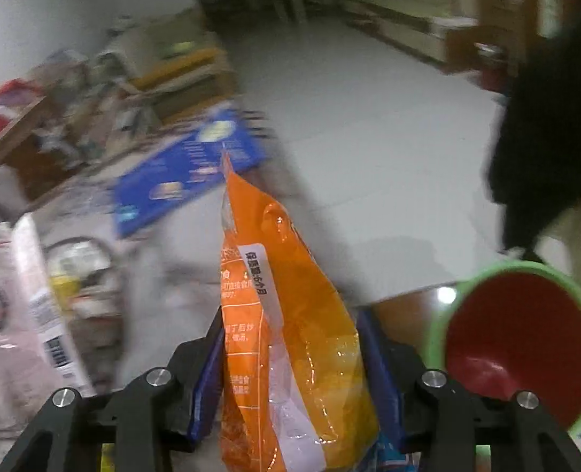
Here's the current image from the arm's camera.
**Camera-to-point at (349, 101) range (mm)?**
1989 millimetres

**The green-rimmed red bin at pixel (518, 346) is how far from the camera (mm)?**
404 millimetres

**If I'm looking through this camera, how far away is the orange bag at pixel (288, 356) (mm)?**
98 millimetres

